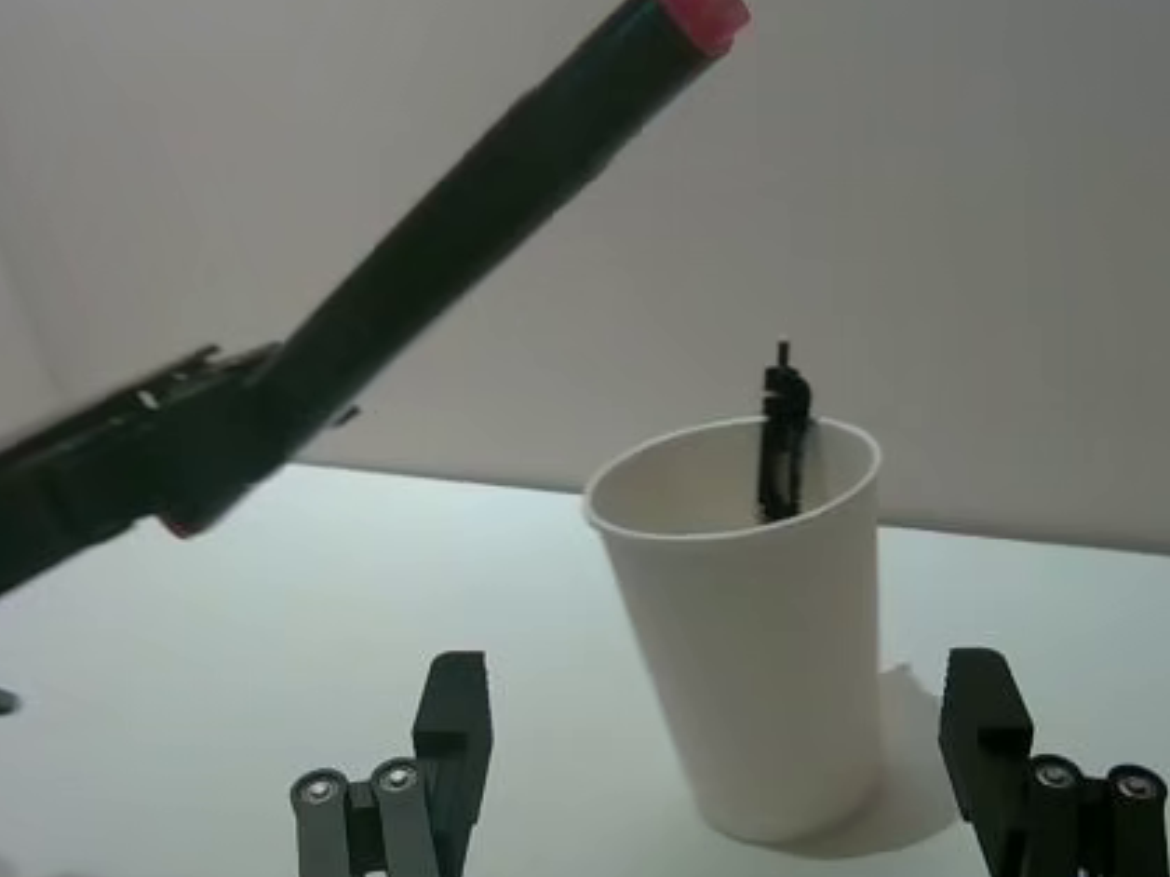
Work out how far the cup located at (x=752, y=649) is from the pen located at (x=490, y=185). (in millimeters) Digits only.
179
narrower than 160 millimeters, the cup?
yes
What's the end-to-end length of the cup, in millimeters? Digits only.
130
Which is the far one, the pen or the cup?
cup
